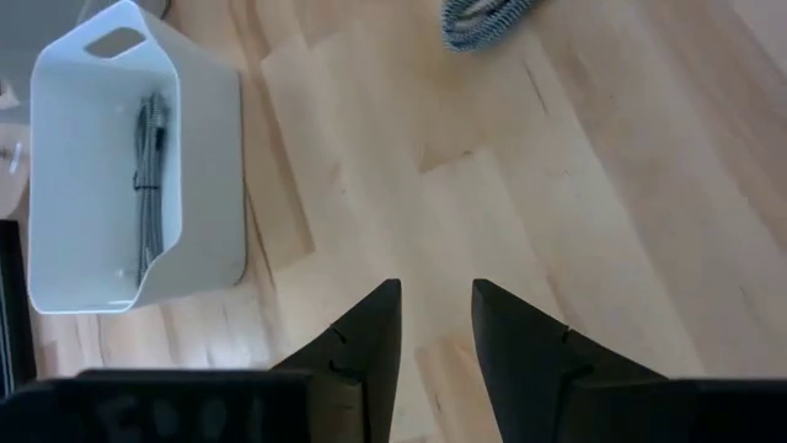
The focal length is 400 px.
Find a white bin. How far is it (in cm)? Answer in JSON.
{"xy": [117, 174], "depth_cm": 33.5}
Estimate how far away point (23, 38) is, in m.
0.384
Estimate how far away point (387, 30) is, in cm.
25.2
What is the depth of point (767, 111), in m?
0.166
